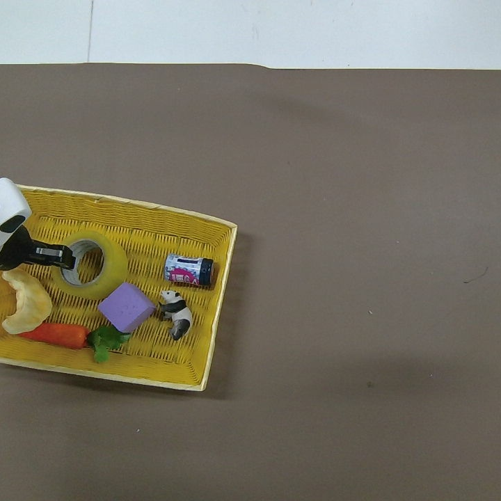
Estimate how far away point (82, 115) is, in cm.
91.2
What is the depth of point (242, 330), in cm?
85.9
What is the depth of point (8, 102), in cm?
92.5
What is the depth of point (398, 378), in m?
0.852
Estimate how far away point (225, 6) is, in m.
0.958
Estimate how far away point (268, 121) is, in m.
0.920
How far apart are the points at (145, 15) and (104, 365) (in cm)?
67.7
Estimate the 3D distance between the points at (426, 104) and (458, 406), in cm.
56.8
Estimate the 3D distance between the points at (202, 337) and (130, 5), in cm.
67.5
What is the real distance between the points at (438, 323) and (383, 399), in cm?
16.7
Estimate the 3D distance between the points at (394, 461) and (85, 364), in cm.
55.4
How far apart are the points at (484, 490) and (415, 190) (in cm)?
54.3
